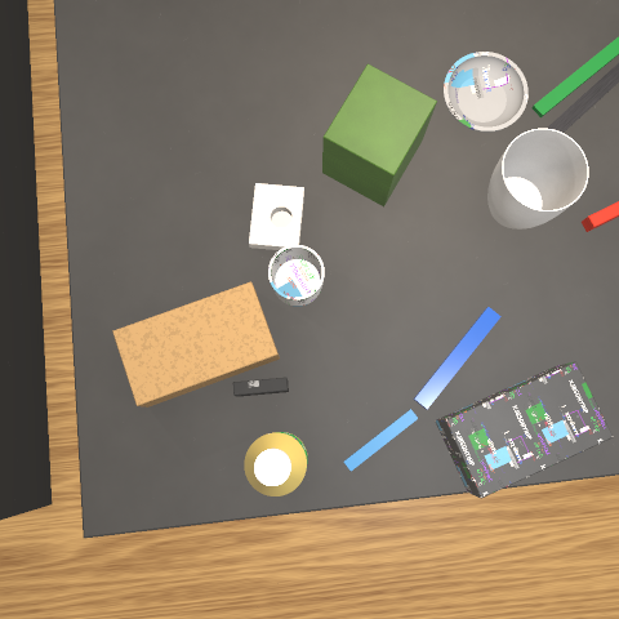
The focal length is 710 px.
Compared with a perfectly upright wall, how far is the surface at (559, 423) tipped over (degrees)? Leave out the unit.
90

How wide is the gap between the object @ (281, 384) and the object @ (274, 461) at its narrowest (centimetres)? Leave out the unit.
3.9

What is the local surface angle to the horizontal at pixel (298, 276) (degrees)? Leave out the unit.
0

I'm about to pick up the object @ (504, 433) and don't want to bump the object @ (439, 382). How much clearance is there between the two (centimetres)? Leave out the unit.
1.4

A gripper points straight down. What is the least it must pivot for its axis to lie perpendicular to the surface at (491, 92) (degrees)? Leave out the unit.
0

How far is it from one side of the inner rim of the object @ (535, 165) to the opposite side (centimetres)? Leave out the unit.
7.9

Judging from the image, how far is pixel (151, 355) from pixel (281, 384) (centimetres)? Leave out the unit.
13.0

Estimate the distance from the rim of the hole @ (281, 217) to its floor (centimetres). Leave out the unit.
1.6

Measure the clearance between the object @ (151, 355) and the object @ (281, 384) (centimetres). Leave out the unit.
0.9

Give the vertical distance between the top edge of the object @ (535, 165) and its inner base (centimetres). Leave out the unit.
9.9

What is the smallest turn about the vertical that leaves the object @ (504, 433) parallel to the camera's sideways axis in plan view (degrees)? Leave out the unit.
23

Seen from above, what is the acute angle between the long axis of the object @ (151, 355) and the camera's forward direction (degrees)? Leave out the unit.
73

